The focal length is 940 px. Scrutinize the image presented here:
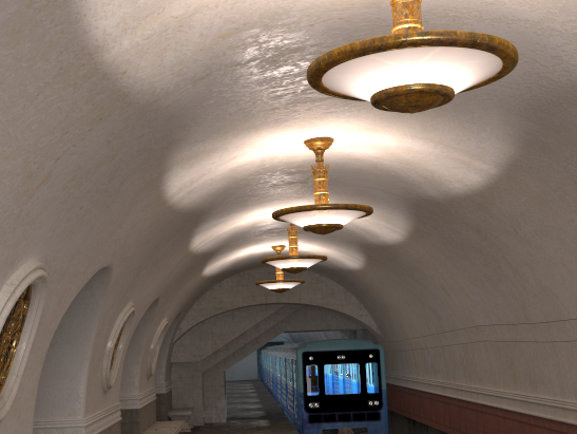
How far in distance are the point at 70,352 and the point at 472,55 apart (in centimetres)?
763

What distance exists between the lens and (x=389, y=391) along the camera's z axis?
23.7 metres

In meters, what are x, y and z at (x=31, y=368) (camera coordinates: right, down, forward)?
(-2.16, 1.27, 7.74)

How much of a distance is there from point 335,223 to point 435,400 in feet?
32.8

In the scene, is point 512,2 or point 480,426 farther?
point 480,426

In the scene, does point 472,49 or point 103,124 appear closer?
point 472,49

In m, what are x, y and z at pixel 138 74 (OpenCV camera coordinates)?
(-0.89, -0.84, 5.50)

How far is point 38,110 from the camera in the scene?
479 cm

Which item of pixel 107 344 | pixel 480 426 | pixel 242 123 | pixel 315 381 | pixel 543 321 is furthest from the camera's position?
pixel 315 381

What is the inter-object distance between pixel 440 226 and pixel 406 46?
8251 millimetres

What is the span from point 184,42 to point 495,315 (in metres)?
8.61

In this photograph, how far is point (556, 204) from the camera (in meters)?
8.74

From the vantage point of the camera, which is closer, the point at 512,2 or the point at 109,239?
the point at 512,2

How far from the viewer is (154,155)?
7481mm

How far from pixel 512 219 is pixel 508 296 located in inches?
89.3

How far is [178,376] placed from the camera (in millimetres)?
24796

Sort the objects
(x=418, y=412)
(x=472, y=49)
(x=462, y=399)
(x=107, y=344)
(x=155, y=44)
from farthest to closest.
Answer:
(x=418, y=412)
(x=462, y=399)
(x=107, y=344)
(x=155, y=44)
(x=472, y=49)

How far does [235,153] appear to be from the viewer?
30.1 feet

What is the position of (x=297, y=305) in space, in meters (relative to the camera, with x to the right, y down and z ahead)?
(0.25, 2.39, 25.23)

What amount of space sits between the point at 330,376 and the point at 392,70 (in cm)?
1923

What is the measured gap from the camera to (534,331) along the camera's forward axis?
1161 cm

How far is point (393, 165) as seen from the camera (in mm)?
10343

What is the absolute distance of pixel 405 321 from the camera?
19560 millimetres
